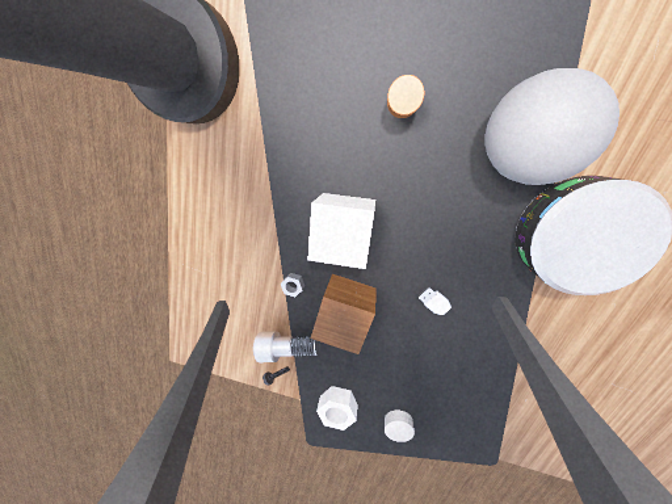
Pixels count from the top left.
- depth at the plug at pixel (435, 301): 10 inches
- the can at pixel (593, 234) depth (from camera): 8 inches
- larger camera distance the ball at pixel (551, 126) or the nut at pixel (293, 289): the nut
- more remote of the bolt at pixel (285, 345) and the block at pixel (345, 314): the bolt
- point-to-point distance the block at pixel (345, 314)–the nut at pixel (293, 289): 3 inches
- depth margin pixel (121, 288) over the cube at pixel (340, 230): 49 inches
